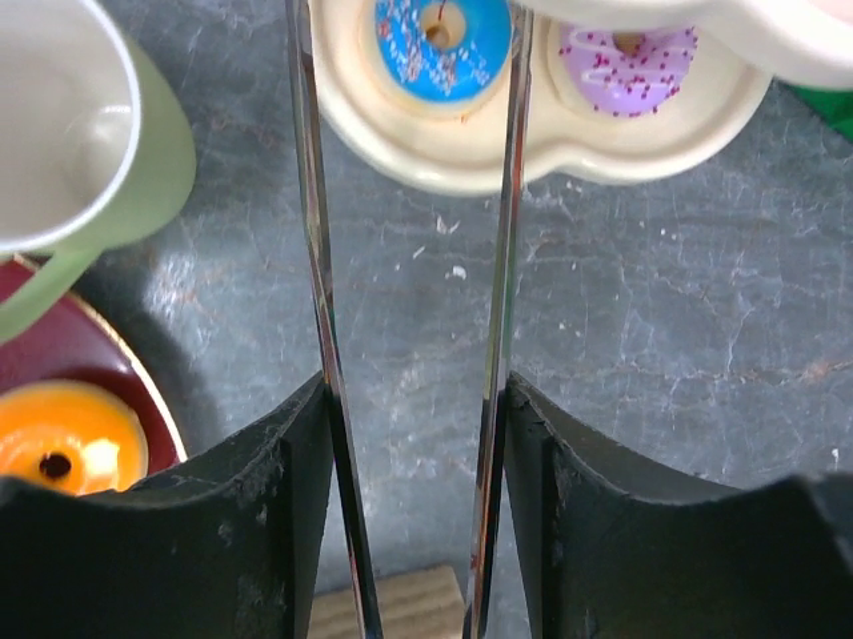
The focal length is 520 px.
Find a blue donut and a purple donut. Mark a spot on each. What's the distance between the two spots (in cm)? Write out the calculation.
Blue donut: at (443, 32), depth ≈ 22.3 cm
Purple donut: at (627, 60), depth ≈ 23.8 cm
Offset across the image ≈ 8.5 cm
Depth offset = 23.8 - 22.3 = 1.5 cm
Total distance = √(offset across the image² + depth offset²) = √(8.5² + 1.5²) = 8.6 cm
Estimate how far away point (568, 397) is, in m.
0.288
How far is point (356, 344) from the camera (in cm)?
26.5
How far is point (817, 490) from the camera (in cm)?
3.5
